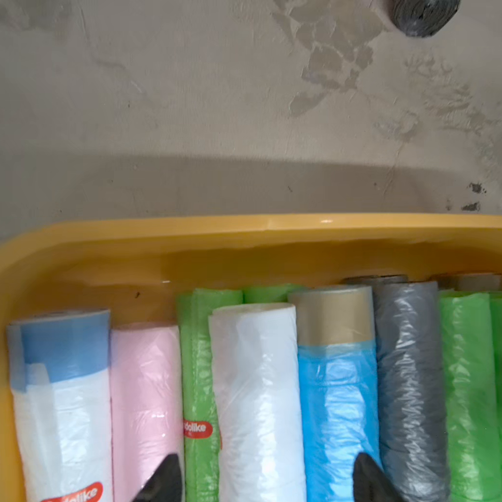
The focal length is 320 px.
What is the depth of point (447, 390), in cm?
19.4
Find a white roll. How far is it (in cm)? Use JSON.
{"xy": [256, 427], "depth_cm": 14.9}
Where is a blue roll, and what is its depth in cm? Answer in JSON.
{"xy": [338, 413], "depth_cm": 16.2}
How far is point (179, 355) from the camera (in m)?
0.183
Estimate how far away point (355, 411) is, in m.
0.162
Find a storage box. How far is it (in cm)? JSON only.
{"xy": [246, 221], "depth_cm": 15.5}
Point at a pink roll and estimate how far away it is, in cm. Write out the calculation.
Pixel: (142, 393)
Opposite edges: (112, 421), (182, 419)
Size in the image = √((182 − 112)² + (421 − 419)²) = 70 px
True size ≈ 3.6 cm
Distance = focal length × true size ÷ size in the image = 320 × 3.6 ÷ 70 = 16.5 cm
